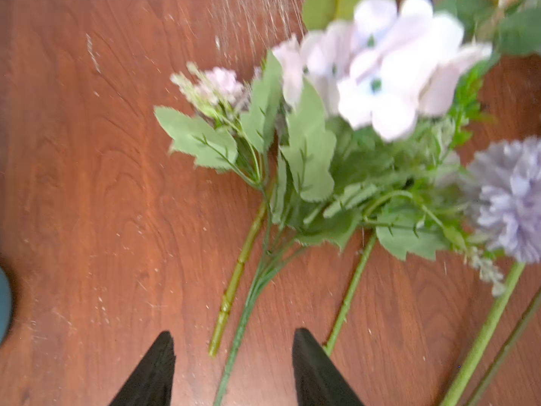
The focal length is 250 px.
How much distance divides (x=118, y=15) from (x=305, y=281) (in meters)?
0.354

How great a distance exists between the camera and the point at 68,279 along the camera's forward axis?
21.7cm

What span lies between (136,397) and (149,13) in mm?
362

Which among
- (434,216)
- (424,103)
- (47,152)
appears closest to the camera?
(424,103)

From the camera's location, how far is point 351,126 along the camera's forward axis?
0.475 ft

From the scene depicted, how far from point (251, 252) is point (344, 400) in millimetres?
170

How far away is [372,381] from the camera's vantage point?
8.62 inches

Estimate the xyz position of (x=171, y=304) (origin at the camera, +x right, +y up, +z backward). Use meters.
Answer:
(-0.090, -0.085, -0.219)

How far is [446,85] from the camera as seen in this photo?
126 millimetres

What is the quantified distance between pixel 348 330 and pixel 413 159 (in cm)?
13.9

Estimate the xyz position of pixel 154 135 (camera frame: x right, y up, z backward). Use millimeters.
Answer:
(-124, 67, -253)

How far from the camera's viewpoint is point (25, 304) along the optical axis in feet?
0.688

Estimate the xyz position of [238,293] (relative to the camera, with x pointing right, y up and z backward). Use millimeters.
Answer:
(-31, -76, -226)

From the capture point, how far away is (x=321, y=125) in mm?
141

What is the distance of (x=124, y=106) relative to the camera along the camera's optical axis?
25.8cm

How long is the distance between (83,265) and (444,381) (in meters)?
0.322

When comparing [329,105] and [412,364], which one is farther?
[412,364]

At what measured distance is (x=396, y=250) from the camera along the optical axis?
0.204 metres

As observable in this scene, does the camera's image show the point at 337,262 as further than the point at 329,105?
Yes

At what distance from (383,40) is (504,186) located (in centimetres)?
9.8

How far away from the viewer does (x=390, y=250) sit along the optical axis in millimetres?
207

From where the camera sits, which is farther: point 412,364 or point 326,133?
point 412,364

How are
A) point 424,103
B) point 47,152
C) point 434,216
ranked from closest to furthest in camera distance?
1. point 424,103
2. point 434,216
3. point 47,152
